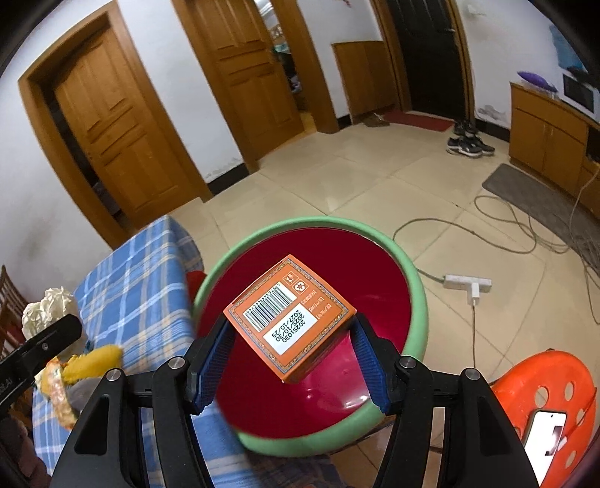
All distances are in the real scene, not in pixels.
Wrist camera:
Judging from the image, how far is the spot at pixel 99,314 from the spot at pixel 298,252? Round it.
0.33 m

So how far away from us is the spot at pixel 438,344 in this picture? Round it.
0.57 m

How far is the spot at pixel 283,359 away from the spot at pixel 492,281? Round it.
0.89 m

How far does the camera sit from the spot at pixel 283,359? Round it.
0.09 m

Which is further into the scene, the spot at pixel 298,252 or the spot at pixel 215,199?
The spot at pixel 215,199

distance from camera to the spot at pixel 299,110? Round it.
2.65 m

